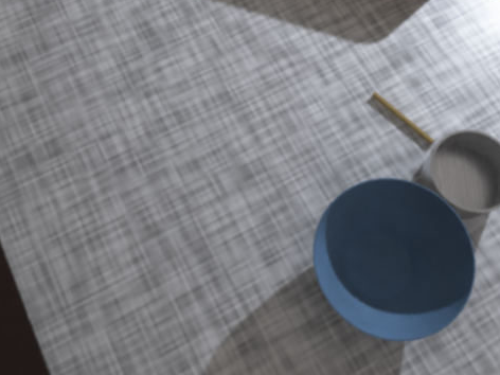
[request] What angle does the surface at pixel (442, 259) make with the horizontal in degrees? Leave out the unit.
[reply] 54
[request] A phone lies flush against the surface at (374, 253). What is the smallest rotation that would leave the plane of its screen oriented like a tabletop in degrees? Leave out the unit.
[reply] 0
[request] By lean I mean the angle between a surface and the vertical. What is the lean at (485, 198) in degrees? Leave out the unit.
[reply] 89
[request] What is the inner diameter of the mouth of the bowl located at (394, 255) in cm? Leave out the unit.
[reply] 13
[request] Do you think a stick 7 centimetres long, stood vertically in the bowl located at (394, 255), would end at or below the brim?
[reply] Nope
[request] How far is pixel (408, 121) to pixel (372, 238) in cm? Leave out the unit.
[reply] 12
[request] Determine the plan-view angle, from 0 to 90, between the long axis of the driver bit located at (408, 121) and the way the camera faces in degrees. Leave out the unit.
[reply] 45
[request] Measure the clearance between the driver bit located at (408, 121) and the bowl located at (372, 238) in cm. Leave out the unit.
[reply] 8
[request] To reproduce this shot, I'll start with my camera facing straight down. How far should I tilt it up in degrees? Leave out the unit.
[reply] 17
